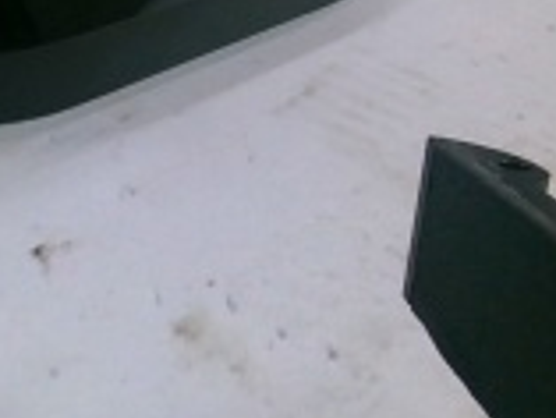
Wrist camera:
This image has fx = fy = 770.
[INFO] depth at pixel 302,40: 346 millimetres
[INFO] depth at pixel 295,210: 260 millimetres
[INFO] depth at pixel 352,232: 258 millimetres
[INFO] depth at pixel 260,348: 216 millimetres
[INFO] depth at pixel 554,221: 89 millimetres
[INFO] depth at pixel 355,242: 255 millimetres
